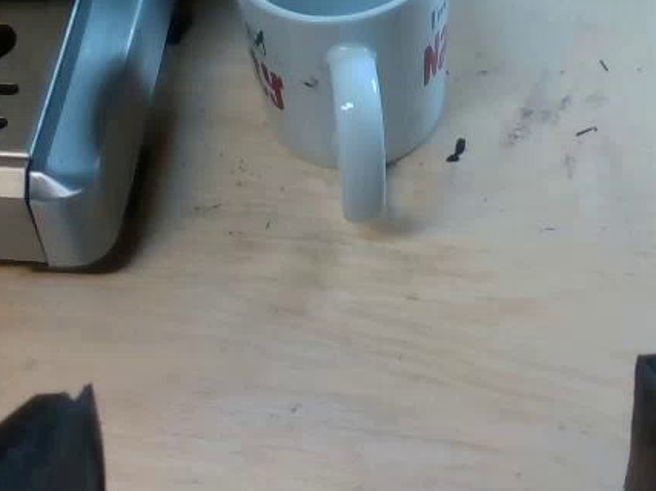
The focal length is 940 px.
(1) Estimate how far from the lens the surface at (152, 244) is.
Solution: It's 0.397 metres away.
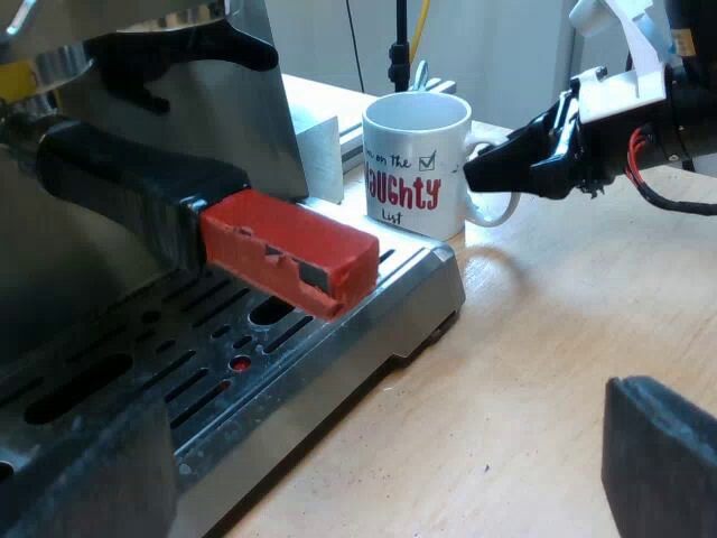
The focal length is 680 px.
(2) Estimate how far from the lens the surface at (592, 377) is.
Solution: It's 0.401 metres away.
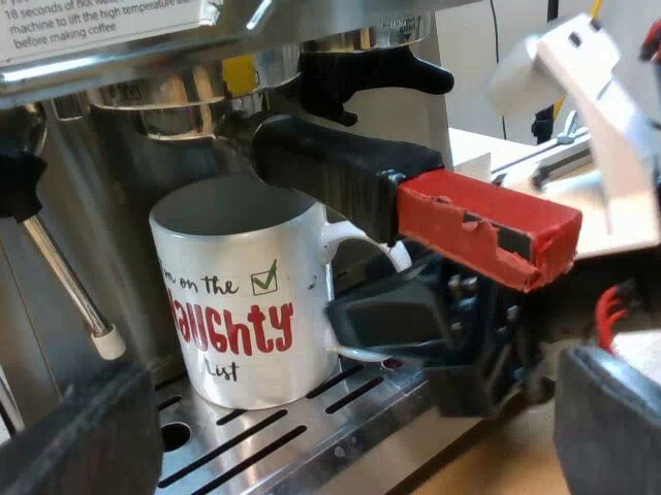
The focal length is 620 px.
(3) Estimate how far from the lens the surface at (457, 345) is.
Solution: It's 0.239 metres away.
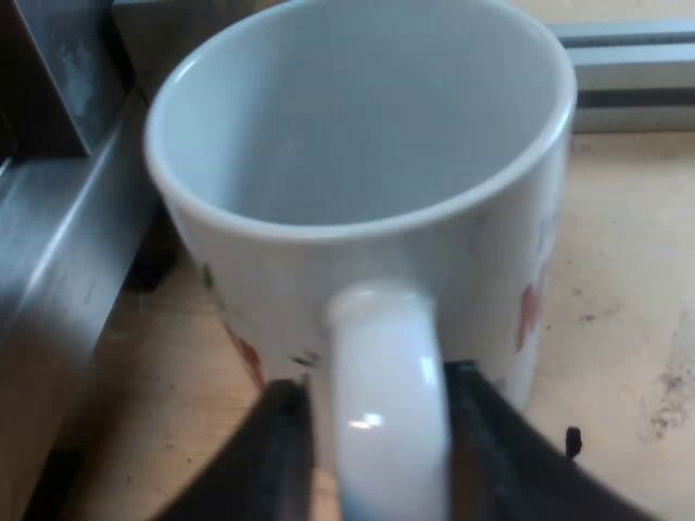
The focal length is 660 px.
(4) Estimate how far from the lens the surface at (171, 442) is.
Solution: It's 0.195 metres away.
